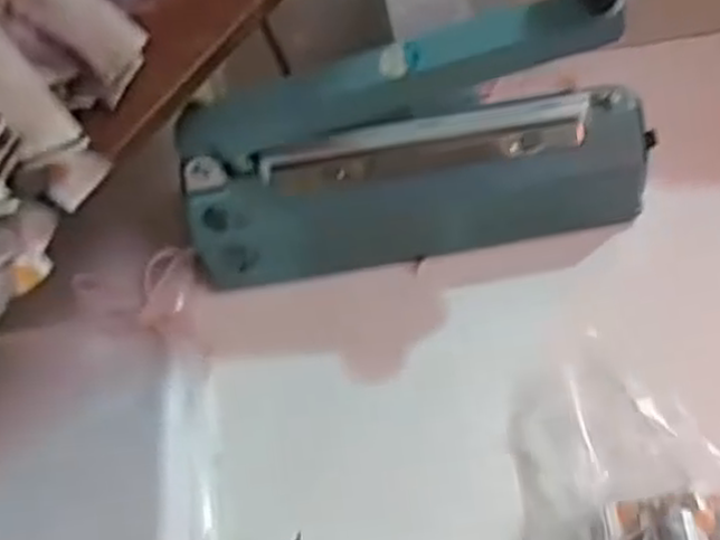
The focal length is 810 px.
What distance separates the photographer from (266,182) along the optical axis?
546 millimetres

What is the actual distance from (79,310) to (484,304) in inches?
10.52

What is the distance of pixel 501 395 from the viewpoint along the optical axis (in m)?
0.53

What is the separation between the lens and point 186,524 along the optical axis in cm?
50.5

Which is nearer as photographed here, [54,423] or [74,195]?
[74,195]

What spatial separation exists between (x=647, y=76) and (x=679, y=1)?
0.195 ft

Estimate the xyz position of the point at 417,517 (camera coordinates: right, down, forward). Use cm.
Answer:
(3.7, 15.8, 50.3)

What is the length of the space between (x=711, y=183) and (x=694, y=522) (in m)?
0.30

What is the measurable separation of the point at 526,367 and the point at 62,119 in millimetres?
294

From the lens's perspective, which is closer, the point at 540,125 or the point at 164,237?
the point at 540,125

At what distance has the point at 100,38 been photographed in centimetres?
47.1

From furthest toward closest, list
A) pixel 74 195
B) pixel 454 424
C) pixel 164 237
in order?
pixel 164 237 > pixel 454 424 > pixel 74 195

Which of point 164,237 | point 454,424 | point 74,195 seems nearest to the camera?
point 74,195

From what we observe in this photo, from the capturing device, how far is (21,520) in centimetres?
53.8

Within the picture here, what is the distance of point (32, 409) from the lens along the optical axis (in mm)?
568

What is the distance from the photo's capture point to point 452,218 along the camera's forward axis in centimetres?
57.1

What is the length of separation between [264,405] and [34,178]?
0.623 ft

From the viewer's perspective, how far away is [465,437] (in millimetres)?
521

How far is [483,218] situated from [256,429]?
8.28 inches

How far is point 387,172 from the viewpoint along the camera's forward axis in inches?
21.87

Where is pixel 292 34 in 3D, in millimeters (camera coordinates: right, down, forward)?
(-42, -166, 640)

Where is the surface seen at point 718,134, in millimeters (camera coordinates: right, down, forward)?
(280, -107, 609)
